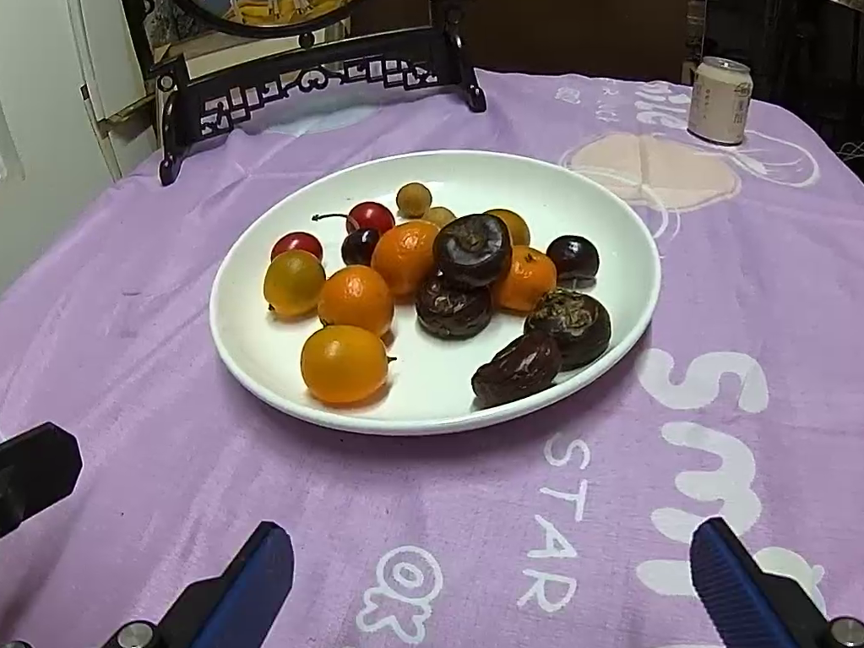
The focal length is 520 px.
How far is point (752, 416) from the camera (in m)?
0.235
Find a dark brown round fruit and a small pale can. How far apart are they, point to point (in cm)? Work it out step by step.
Dark brown round fruit: at (471, 252), depth ≈ 25.0 cm
Small pale can: at (720, 100), depth ≈ 44.4 cm
Offset in the image plane ≈ 33.5 cm
Depth offset = 44.4 - 25.0 = 19.4 cm
Total distance = √(offset in the image plane² + depth offset²) = √(33.5² + 19.4²) = 38.7 cm
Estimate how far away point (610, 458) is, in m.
0.226
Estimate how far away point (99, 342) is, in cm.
28.4
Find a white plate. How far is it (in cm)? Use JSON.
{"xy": [429, 397], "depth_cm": 24.5}
